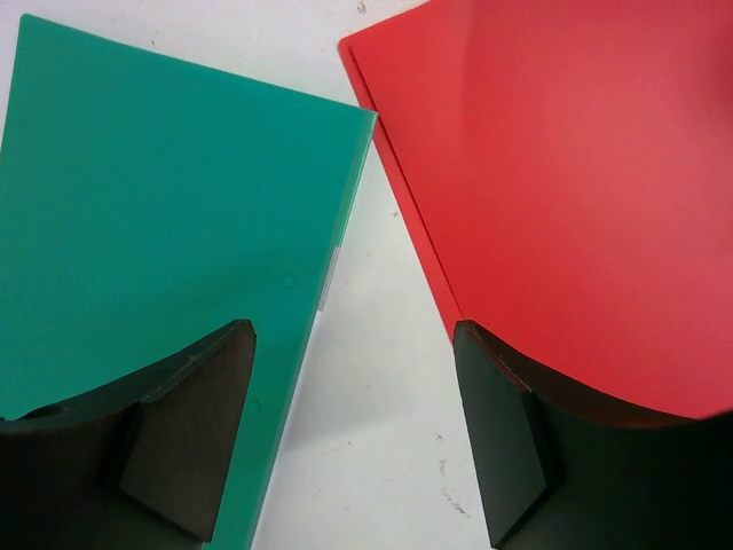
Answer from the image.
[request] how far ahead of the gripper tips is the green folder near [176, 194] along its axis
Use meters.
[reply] roughly 0.141 m
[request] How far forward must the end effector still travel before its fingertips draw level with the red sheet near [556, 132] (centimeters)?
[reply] roughly 16.0 cm
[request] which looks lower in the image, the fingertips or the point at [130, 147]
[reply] the fingertips
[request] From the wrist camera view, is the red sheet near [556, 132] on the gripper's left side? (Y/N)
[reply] N
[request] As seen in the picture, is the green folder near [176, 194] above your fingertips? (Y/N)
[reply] Y
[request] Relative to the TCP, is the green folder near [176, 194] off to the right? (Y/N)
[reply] N
